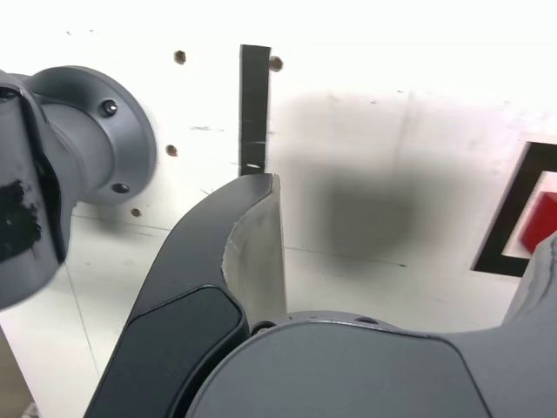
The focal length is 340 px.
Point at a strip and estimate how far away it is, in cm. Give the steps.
Pixel: (254, 104)
Endpoints: (239, 109), (268, 111)
Size in the image = sqrt((268 - 239)^2 + (111 - 109)^2) = 29 px
Actual size: about 2.0 cm
Distance from the camera = focal length * actual size / size in the image = 340 * 2.0 / 29 = 23.4 cm
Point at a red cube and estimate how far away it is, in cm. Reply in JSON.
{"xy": [540, 223], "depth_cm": 24.2}
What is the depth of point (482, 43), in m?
0.196
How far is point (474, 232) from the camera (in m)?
0.254
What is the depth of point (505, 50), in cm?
19.6
